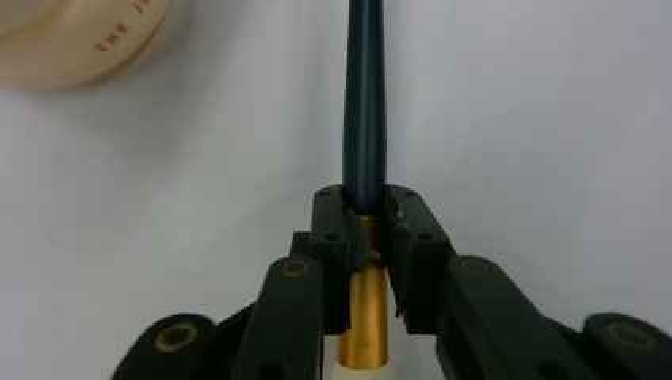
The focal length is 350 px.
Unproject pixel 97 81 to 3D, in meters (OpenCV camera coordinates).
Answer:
(-0.089, -0.041, 0.127)

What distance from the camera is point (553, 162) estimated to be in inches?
4.85

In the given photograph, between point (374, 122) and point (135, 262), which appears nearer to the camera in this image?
point (374, 122)

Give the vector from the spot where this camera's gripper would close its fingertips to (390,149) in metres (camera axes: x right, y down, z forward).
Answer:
(0.010, -0.022, 0.011)

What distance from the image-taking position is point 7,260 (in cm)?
12.8

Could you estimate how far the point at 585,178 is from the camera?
0.123 meters

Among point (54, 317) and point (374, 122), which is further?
point (54, 317)

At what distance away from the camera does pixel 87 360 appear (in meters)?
0.127

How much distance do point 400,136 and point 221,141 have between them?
0.215 ft

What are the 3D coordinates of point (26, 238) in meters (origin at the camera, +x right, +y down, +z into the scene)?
(-0.116, 0.018, 0.128)

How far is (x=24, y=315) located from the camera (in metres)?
0.128

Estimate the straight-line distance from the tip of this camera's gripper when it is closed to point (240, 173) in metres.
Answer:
0.048

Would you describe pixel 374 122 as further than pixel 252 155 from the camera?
No

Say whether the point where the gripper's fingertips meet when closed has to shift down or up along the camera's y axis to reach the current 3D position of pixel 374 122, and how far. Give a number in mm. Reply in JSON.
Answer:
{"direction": "up", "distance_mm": 25}

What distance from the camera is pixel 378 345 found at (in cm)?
8.6

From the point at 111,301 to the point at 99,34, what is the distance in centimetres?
9.3

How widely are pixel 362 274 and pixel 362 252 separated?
10mm

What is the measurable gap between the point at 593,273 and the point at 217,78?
154 mm

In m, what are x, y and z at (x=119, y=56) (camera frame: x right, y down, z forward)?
(-0.073, -0.045, 0.115)

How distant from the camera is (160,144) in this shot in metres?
0.127

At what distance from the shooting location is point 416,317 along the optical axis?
75 millimetres

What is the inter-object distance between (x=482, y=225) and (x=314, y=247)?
7.7 cm

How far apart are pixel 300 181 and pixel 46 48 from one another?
0.085 meters

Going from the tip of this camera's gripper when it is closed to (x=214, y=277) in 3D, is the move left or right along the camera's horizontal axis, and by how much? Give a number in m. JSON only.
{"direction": "left", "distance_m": 0.054}

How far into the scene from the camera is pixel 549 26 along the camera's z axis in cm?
12.3
